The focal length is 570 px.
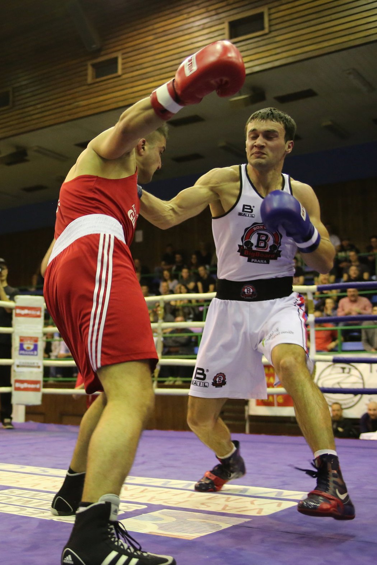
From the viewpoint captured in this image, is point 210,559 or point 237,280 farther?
point 237,280

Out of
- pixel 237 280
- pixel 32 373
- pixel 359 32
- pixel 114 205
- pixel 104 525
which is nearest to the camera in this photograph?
pixel 104 525

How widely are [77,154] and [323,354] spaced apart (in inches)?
285

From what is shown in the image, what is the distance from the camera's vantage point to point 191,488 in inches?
91.0

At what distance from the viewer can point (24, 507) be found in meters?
1.96

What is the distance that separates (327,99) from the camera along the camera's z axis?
9.24 meters

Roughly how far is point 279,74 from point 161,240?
5946 millimetres

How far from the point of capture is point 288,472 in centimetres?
259

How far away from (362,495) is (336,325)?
526cm

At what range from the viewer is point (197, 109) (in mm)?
9555

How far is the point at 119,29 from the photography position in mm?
9484

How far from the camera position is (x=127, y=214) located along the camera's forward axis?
1658 mm

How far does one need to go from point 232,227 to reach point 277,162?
357 millimetres

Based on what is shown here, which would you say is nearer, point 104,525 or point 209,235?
point 104,525

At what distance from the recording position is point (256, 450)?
3379 millimetres

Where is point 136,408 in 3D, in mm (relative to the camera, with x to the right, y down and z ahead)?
(-127, 307, 1372)

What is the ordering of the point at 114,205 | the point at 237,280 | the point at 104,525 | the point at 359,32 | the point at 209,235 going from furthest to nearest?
1. the point at 209,235
2. the point at 359,32
3. the point at 237,280
4. the point at 114,205
5. the point at 104,525

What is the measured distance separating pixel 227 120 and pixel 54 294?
913 centimetres

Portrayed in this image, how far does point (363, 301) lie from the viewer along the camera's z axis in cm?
712

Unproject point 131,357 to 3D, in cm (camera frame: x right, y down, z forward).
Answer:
(-14, 19, 141)

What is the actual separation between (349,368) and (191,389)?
11.7ft

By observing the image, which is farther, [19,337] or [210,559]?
[19,337]

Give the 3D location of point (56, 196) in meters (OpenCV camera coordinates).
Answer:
(-3.30, -2.14, 14.14)
